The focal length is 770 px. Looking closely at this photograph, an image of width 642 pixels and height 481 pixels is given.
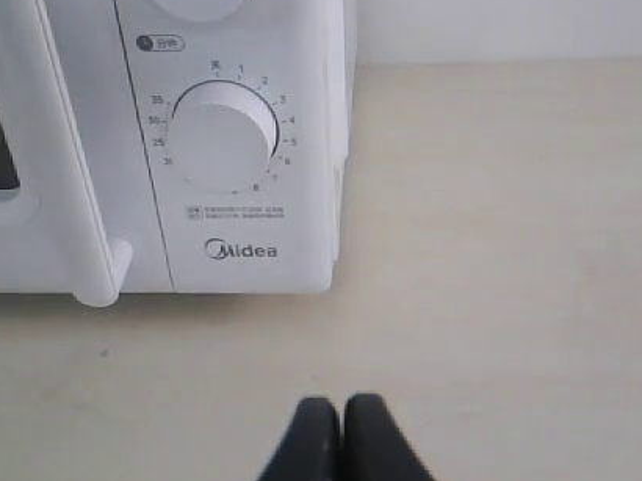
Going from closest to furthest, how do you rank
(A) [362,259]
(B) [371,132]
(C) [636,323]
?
(C) [636,323] → (A) [362,259] → (B) [371,132]

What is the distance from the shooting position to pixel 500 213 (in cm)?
47.5

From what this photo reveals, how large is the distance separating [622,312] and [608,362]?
4.1 centimetres

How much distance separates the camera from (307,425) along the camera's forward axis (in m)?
0.104

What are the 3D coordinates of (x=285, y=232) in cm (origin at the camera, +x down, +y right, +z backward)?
(-0.4, -1.7, -36.7)

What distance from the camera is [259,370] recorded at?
1.231 feet

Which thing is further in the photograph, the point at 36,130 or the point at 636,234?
the point at 636,234

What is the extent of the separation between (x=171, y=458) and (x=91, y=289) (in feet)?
0.277

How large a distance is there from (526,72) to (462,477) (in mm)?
422

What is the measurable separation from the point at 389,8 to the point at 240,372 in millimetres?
381

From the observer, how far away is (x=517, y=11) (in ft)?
2.082

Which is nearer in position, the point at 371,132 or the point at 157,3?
the point at 157,3

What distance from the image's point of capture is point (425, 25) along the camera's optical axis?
2.122 ft

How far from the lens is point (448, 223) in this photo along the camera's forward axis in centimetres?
47.0

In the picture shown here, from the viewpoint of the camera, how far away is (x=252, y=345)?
0.390 metres

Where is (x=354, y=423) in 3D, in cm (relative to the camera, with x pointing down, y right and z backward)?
(2.5, 0.5, -10.6)

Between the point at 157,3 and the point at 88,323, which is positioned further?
the point at 88,323

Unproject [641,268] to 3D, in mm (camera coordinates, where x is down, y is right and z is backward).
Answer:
(16, 177, -423)

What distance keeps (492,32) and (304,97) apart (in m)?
0.372

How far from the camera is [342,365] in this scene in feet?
1.227

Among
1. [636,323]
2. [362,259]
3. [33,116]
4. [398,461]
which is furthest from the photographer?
[362,259]

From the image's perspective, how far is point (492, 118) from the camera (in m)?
0.582

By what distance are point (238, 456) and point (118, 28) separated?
0.185 metres
